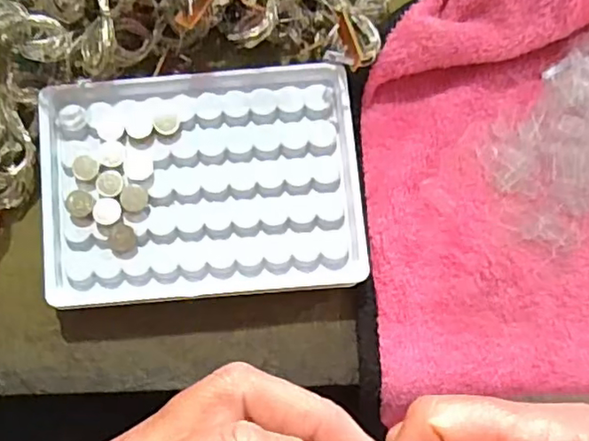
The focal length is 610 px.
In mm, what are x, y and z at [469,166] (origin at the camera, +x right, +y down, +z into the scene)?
(74, -22, 276)

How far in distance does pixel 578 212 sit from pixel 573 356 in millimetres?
61

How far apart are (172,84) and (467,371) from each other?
171 millimetres

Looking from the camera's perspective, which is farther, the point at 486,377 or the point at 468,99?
the point at 468,99

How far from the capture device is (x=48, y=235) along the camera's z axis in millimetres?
238

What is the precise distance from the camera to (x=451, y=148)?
27.8 cm

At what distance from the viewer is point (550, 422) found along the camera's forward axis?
0.18m

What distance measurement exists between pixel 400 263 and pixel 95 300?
0.13 m

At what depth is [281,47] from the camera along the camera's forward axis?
286 millimetres

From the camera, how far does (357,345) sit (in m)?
0.26

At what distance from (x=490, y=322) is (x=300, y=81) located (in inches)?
5.09

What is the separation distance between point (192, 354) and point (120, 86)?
4.62 inches

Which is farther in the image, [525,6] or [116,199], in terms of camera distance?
[525,6]

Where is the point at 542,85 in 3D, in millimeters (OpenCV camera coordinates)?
(107, -58, 286)

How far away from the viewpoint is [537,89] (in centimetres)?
28.6

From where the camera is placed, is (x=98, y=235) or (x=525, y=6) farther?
(x=525, y=6)

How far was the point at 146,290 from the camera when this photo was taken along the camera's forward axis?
246 millimetres

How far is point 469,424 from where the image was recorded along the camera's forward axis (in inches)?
7.19

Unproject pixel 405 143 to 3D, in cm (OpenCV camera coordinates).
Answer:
(4.7, -3.3, 27.4)

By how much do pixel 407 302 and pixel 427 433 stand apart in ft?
0.26

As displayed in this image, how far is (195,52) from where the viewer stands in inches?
10.90
